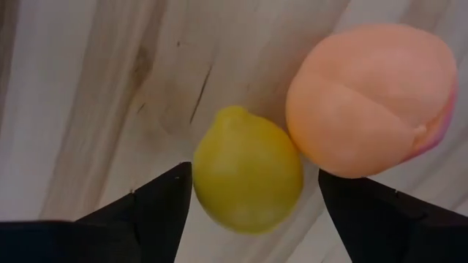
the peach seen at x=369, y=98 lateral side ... Right.
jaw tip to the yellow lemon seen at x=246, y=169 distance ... 0.9 in.
